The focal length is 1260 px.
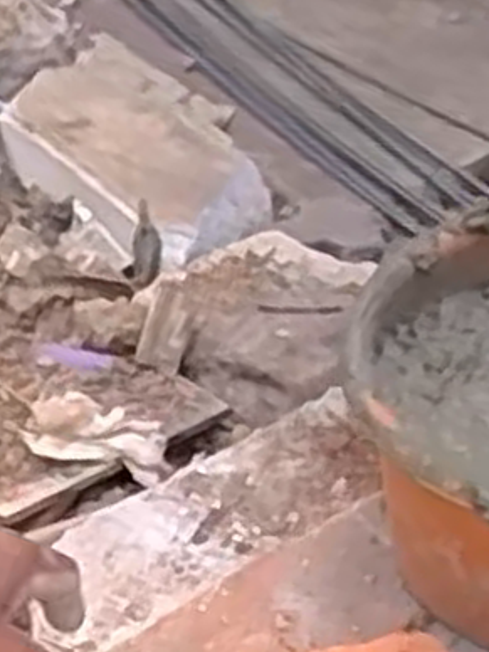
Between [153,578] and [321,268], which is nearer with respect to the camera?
[153,578]

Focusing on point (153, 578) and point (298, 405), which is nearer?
point (153, 578)

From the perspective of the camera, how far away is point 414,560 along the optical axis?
71.0 centimetres

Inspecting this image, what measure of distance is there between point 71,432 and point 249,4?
3.478 feet

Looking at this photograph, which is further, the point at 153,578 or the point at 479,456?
the point at 153,578

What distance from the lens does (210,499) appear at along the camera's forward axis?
840mm

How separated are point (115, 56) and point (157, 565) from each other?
0.815 meters

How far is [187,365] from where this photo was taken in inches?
39.78

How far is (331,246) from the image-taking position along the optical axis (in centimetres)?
120.1

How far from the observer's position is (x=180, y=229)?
1.137 m

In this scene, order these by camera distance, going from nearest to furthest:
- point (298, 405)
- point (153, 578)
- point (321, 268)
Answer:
point (153, 578), point (298, 405), point (321, 268)

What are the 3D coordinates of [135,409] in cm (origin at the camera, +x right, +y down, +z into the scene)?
(-8.2, 6.3, 95.2)

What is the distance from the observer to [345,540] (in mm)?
800

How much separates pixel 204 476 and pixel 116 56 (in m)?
0.734

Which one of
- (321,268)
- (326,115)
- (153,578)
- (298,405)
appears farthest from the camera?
(326,115)

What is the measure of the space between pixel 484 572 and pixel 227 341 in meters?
0.385

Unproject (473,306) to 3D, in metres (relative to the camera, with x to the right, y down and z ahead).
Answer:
(0.134, -0.011, 0.749)

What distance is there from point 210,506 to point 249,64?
94.1 cm

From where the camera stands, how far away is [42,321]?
1026 mm

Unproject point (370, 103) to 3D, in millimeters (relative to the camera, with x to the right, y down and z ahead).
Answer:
(156, -271, 1616)

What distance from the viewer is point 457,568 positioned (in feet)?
2.234

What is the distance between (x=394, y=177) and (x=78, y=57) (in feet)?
1.232

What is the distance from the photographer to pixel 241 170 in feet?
4.296
